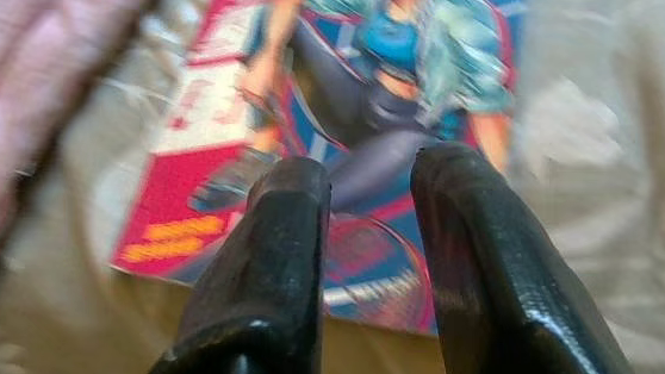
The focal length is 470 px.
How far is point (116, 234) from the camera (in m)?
0.199
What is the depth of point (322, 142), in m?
0.193
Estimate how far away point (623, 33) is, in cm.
20.4
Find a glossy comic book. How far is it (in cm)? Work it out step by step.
Position in the image: (348, 51)
Endpoints: (185, 73), (508, 143)
Size in pixels = sqrt((508 - 185)^2 + (143 - 73)^2) = 330 px
Actual size: about 14.8 cm
Depth = focal length * actual size / size in pixels = 470 * 14.8 / 330 = 21.1 cm
